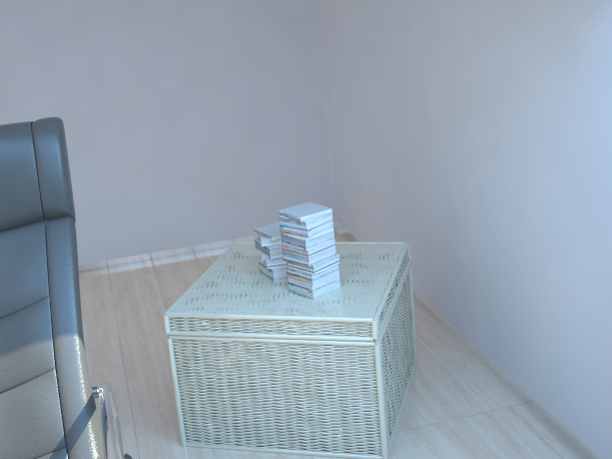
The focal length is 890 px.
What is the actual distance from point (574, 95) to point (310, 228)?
94 centimetres

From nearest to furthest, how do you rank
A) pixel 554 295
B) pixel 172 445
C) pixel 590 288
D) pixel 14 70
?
pixel 590 288, pixel 554 295, pixel 172 445, pixel 14 70

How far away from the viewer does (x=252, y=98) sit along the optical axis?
5034mm

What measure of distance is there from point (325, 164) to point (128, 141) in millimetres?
1158

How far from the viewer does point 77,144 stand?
484 cm

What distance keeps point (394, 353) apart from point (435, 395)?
0.30 meters

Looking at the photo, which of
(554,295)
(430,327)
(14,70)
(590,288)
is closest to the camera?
(590,288)

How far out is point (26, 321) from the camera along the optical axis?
7.84 feet

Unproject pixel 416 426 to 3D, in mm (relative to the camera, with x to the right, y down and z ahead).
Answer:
(387, 691, 3170)

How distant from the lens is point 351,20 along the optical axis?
176 inches

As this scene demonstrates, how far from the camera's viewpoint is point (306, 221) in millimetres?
2941

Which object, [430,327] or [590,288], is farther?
[430,327]

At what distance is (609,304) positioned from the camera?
103 inches

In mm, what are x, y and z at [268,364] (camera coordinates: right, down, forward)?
(-124, 449, 2987)

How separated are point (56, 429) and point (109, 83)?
9.36 ft

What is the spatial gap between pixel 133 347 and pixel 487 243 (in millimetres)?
1667

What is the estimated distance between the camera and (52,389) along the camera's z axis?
2.33 metres

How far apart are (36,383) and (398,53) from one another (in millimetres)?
2263

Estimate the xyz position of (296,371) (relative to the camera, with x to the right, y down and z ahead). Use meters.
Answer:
(-0.03, 0.47, 2.97)

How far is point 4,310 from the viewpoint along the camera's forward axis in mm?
2414

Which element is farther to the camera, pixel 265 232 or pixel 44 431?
pixel 265 232

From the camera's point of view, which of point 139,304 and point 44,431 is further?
point 139,304

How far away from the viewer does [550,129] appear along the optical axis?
9.05ft
